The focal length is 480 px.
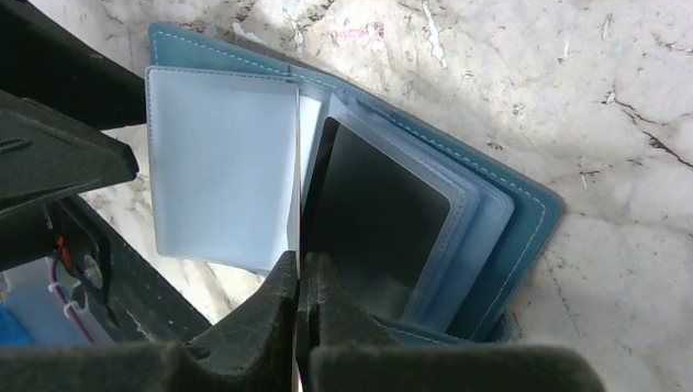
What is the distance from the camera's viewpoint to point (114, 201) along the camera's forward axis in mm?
330

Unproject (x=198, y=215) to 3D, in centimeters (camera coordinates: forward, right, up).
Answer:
(18.8, -5.9, -0.8)

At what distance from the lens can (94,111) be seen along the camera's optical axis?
0.21 meters

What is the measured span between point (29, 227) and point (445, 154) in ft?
1.26

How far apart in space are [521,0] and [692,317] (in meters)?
0.09

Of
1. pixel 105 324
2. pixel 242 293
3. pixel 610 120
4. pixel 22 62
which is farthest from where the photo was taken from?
pixel 105 324

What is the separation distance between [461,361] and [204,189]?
16.1 centimetres

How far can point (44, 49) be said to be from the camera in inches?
7.66

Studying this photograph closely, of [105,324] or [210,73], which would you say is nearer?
[210,73]

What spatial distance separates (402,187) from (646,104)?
0.217 ft

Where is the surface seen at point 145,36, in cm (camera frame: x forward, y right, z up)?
(24.2, -10.4, 8.2)

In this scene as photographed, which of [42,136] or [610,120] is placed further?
[42,136]

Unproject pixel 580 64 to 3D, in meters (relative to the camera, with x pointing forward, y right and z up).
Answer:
(0.118, 0.057, 0.032)

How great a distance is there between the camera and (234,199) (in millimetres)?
182

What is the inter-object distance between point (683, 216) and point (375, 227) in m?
0.08

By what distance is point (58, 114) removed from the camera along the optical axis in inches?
6.49

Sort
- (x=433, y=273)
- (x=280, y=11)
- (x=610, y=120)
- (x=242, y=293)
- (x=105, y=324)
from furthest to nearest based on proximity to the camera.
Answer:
1. (x=105, y=324)
2. (x=242, y=293)
3. (x=280, y=11)
4. (x=433, y=273)
5. (x=610, y=120)

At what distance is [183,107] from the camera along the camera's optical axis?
0.557ft

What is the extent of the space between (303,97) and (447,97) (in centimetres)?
4.9

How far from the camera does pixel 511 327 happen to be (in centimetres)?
15.1

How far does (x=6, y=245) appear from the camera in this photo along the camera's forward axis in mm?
374

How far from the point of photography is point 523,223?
134mm

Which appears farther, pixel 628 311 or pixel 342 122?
pixel 342 122
